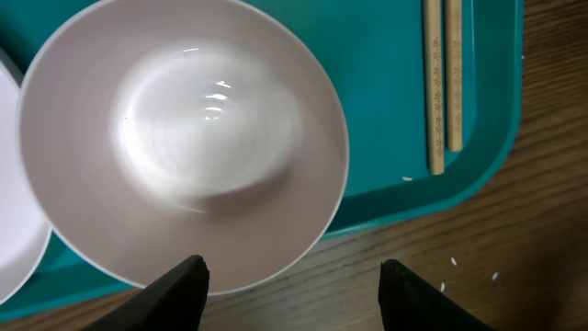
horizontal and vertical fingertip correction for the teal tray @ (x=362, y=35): Right: 3 centimeters, up: 7 centimeters.
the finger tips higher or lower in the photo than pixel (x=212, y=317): Higher.
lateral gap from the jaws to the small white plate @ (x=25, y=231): Left: 14 centimeters.
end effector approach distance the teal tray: 9 centimeters.
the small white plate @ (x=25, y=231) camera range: 16 centimeters.
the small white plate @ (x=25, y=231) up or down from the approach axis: Down.
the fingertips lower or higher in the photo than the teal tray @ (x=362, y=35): Lower.
